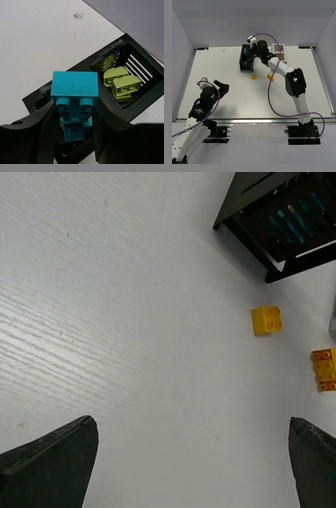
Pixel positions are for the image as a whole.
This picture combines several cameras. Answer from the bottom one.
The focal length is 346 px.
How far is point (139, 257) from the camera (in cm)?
33.2
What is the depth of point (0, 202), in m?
0.256
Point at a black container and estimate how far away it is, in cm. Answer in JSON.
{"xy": [298, 246], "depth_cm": 39.1}
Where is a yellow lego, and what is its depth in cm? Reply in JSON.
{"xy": [267, 319], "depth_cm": 42.0}
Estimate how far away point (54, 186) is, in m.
0.283
